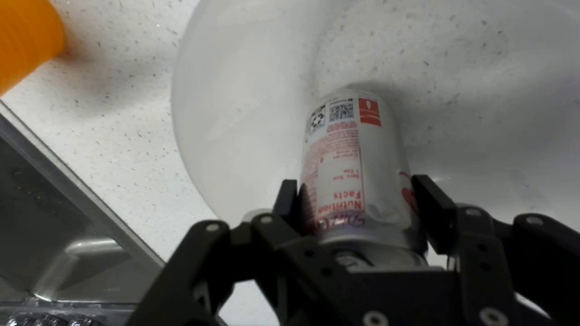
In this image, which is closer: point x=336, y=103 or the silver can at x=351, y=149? the silver can at x=351, y=149
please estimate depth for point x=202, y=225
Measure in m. 0.118 m
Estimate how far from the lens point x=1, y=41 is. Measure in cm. 17.9 cm
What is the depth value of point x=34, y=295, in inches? 24.0 in
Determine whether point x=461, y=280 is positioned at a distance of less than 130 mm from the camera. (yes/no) yes
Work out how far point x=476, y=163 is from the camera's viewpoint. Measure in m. 0.225 m
